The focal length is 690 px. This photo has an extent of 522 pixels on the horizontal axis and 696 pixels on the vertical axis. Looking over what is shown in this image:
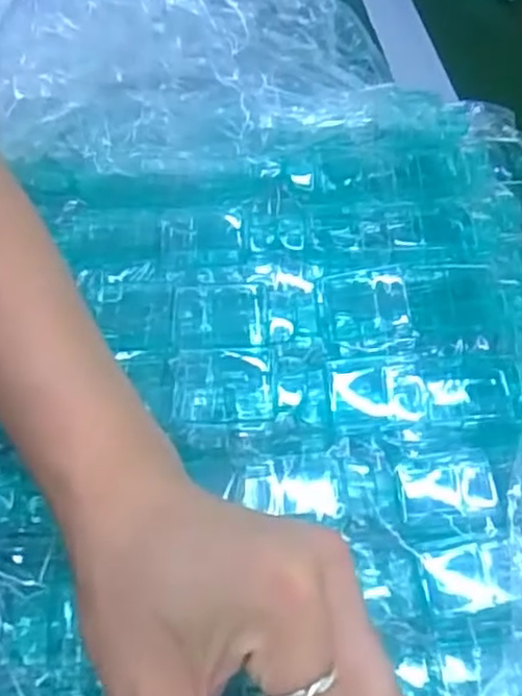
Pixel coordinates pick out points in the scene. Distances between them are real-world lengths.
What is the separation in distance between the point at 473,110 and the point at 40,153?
0.884 ft

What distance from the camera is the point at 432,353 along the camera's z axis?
33.4 centimetres

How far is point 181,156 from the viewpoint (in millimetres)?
381

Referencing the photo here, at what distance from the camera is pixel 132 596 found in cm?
21.7

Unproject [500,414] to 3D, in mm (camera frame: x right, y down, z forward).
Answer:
(113, 31, 325)

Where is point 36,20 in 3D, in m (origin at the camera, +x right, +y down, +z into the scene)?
(-0.114, -0.168, 0.349)

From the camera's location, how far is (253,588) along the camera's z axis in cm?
20.3

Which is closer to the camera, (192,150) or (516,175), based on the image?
(192,150)

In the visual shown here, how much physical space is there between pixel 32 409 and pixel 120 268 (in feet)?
0.422

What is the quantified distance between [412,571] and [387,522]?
23mm

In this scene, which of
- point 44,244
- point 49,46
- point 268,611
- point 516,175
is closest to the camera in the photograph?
point 268,611

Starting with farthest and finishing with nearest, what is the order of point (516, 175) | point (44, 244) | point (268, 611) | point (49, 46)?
point (516, 175) → point (49, 46) → point (44, 244) → point (268, 611)

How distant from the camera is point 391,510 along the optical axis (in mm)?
320

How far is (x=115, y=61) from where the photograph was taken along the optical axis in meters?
0.376

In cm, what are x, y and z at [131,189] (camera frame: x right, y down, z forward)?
(-7.0, -8.7, 37.7)

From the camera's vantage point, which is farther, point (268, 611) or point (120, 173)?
point (120, 173)

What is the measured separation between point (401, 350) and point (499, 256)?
3.28 inches

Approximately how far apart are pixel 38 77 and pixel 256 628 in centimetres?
28.8

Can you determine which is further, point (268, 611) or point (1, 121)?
point (1, 121)

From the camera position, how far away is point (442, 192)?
38.4cm

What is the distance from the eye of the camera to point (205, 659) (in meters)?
0.207

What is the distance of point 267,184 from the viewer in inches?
14.83

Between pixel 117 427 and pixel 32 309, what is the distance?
0.182 feet
